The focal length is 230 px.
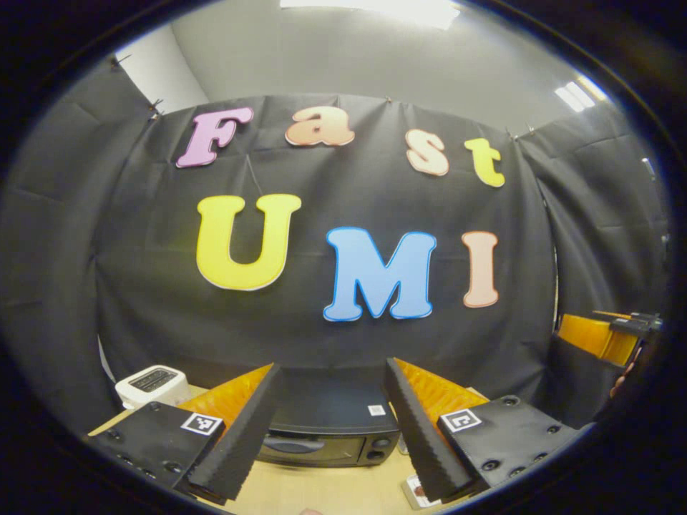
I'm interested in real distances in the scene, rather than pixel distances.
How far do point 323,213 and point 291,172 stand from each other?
194mm

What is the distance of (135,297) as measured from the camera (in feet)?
1.84

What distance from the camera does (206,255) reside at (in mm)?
612

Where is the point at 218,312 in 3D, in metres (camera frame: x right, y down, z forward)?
(-0.382, 0.191, 0.610)

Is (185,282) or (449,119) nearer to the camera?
(185,282)

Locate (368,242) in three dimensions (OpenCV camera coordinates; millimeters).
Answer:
(76, -50, 682)

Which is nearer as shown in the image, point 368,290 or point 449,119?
point 368,290

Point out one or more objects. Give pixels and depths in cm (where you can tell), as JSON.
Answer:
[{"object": "electric oven", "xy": [328, 428], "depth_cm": 31.5}, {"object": "white toaster", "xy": [152, 385]}, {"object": "wooden worktop", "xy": [328, 491]}]

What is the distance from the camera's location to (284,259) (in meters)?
0.64

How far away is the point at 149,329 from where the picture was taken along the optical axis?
568mm

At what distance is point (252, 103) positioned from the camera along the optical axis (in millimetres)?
689

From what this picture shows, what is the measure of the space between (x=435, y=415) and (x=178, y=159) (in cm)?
102.3

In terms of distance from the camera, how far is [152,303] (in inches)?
22.58

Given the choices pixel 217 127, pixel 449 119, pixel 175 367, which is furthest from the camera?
pixel 449 119

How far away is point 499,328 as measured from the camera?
0.73m

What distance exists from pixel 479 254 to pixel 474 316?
10.11 inches

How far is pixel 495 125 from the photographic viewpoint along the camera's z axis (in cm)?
84.0

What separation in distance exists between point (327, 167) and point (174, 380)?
0.88m
